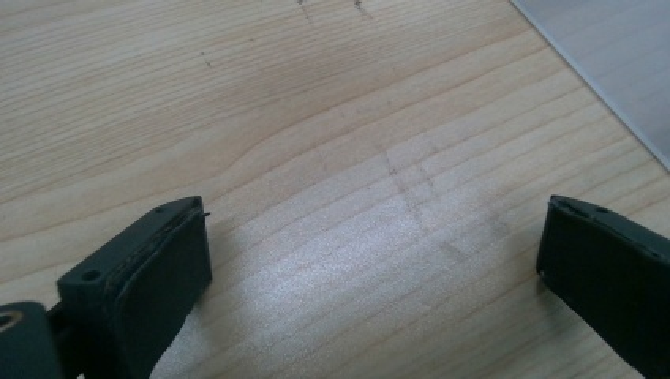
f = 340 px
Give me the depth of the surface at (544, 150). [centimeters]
11.0
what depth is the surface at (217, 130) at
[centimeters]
11.5
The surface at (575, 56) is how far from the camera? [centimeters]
12.5
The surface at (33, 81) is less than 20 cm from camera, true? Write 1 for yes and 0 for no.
1
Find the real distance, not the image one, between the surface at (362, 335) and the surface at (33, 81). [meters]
0.145
